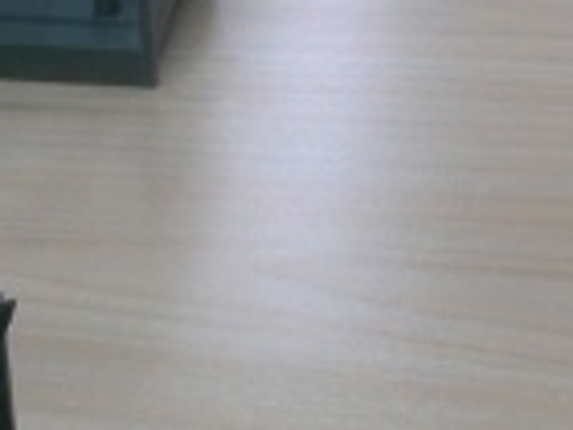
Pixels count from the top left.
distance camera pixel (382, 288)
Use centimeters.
Maybe 20.6 centimeters.
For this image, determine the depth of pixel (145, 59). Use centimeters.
Its depth is about 28.8 centimeters.
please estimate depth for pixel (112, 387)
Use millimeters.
That's 178 millimeters.
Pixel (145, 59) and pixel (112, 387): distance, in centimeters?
Approximately 13.9 centimeters.
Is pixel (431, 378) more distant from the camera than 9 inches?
No
